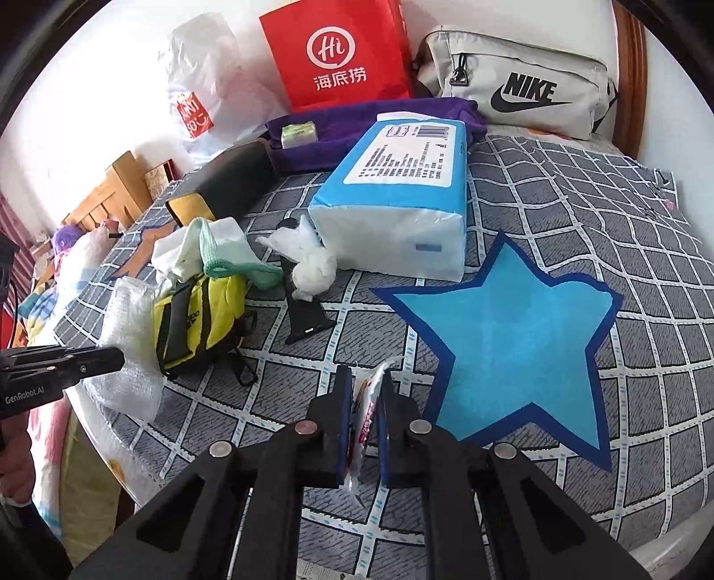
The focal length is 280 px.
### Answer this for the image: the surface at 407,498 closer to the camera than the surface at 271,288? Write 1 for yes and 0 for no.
1

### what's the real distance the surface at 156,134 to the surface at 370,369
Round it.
39 inches

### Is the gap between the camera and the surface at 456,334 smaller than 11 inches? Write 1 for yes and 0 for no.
1

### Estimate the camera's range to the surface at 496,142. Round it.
11 inches

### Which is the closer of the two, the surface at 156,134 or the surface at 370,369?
the surface at 370,369

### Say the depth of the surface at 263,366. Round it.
6 inches

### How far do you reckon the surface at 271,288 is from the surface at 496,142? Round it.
13 inches

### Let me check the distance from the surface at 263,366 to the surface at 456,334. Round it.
4 inches

